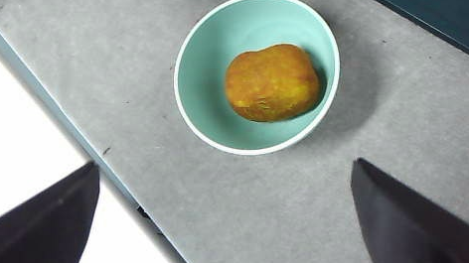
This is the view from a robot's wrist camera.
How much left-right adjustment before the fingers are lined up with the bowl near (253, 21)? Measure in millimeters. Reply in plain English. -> The TCP must translate sideways to align with the bowl near (253, 21), by 22mm to the right.
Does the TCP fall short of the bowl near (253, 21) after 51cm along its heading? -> Nope.
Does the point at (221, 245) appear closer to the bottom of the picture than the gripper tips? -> Yep.
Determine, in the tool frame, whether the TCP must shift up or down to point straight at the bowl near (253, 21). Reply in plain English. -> To aim directly at the bowl near (253, 21), the end effector must shift, in its own frame, down.
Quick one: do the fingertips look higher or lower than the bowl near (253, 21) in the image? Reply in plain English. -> In the image, the fingertips appear lower than the bowl near (253, 21).
